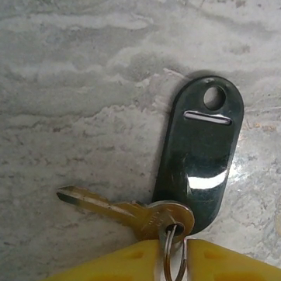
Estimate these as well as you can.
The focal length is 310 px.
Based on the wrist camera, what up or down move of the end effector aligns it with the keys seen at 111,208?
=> 2.0 centimetres up
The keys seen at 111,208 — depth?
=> ~8.3 centimetres
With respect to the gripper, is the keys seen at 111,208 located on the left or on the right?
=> left
